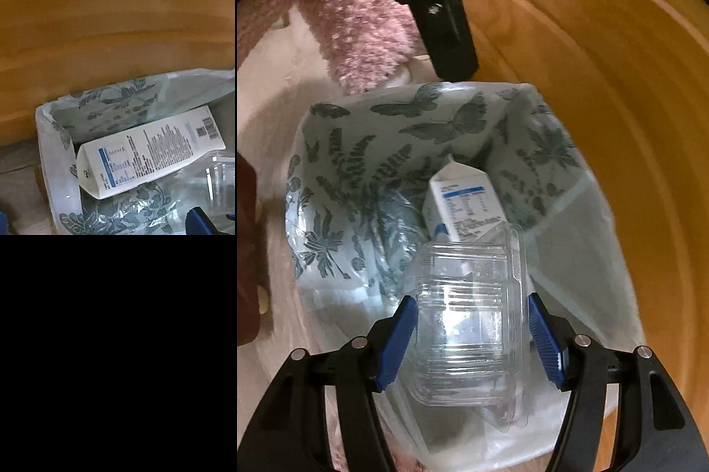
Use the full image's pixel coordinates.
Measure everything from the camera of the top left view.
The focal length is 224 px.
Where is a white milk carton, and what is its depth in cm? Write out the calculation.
Location: (146, 155)
Endpoints: (139, 125), (157, 178)
Span in pixels = sqrt((157 - 139)^2 + (178 - 125)^2) = 56 px
Real span: about 6.9 cm
Distance from the camera = focal length * real span / span in pixels = 224 * 6.9 / 56 = 27.6 cm
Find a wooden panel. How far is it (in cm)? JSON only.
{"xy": [26, 14], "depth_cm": 6.5}
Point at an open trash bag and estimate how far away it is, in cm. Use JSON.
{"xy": [62, 195], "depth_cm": 15.4}
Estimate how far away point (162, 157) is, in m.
0.268
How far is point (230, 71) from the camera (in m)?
0.174
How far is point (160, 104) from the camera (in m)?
0.218
